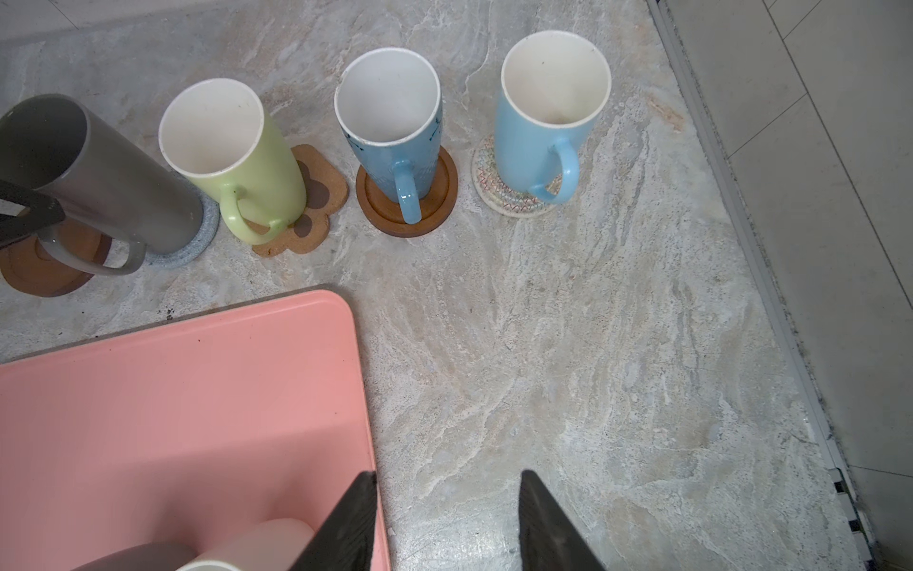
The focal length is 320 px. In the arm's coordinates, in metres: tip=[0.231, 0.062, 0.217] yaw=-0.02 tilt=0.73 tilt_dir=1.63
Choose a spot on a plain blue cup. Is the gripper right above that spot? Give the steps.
Plain blue cup: pixel (556, 76)
Where the gripper would land: (452, 428)
Offset right in the picture ≈ 0.096 m
Offset up in the picture ≈ 0.275 m
Picture right, in the arm's axes = (cos(yaw), sin(yaw)) = (cos(-0.02), sin(-0.02)) = (1.000, -0.020)
Picture up, in the arm's axes = (-sin(yaw), cos(yaw)) = (0.020, 1.000)
Move = offset right × picture right + offset up × picture up = 0.096 × (1.000, -0.020) + 0.275 × (0.020, 1.000) = (0.102, 0.273) m
Target = tip + move = (0.231, 0.062) + (0.102, 0.273) = (0.333, 0.335) m
Distance to move = √(0.102² + 0.273²) = 0.291 m
Lined up (within 0.02 m)? 0.291 ≥ 0.02, so no
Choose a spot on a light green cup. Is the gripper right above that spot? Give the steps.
Light green cup: pixel (223, 143)
Where the gripper would land: (452, 428)
Offset right in the picture ≈ -0.200 m
Offset up in the picture ≈ 0.232 m
Picture right, in the arm's axes = (cos(yaw), sin(yaw)) = (cos(-0.02), sin(-0.02)) = (1.000, -0.020)
Picture up, in the arm's axes = (-sin(yaw), cos(yaw)) = (0.020, 1.000)
Move = offset right × picture right + offset up × picture up = -0.200 × (1.000, -0.020) + 0.232 × (0.020, 1.000) = (-0.195, 0.236) m
Target = tip + move = (0.231, 0.062) + (-0.195, 0.236) = (0.036, 0.298) m
Distance to move = √((-0.195)² + 0.236²) = 0.306 m
Lined up (within 0.02 m)? 0.306 ≥ 0.02, so no
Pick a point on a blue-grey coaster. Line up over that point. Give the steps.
Blue-grey coaster: pixel (172, 260)
Where the gripper would land: (452, 428)
Offset right in the picture ≈ -0.292 m
Offset up in the picture ≈ 0.159 m
Picture right, in the arm's axes = (cos(yaw), sin(yaw)) = (cos(-0.02), sin(-0.02)) = (1.000, -0.020)
Picture up, in the arm's axes = (-sin(yaw), cos(yaw)) = (0.020, 1.000)
Move = offset right × picture right + offset up × picture up = -0.292 × (1.000, -0.020) + 0.159 × (0.020, 1.000) = (-0.289, 0.165) m
Target = tip + move = (0.231, 0.062) + (-0.289, 0.165) = (-0.058, 0.227) m
Distance to move = √((-0.289)² + 0.165²) = 0.333 m
Lined up before the move (within 0.02 m)? 0.333 ≥ 0.02, so no
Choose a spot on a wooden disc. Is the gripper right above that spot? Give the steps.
Wooden disc: pixel (382, 211)
Where the gripper would land: (452, 428)
Offset right in the picture ≈ -0.072 m
Offset up in the picture ≈ 0.205 m
Picture right, in the arm's axes = (cos(yaw), sin(yaw)) = (cos(-0.02), sin(-0.02)) = (1.000, -0.020)
Picture up, in the arm's axes = (-sin(yaw), cos(yaw)) = (0.020, 1.000)
Move = offset right × picture right + offset up × picture up = -0.072 × (1.000, -0.020) + 0.205 × (0.020, 1.000) = (-0.068, 0.206) m
Target = tip + move = (0.231, 0.062) + (-0.068, 0.206) = (0.163, 0.268) m
Distance to move = √((-0.068)² + 0.206²) = 0.217 m
Lined up (within 0.02 m)? 0.217 ≥ 0.02, so no
